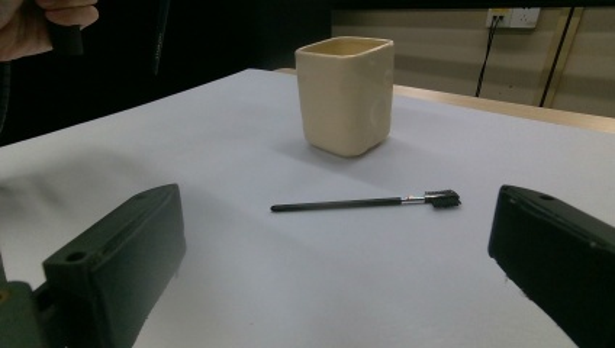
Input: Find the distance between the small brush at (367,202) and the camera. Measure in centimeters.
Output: 27.4 cm.
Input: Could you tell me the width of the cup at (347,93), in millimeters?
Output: 99 mm.
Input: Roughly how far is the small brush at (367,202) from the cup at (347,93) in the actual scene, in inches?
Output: 4.1 in.
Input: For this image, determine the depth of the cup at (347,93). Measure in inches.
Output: 11.7 in.
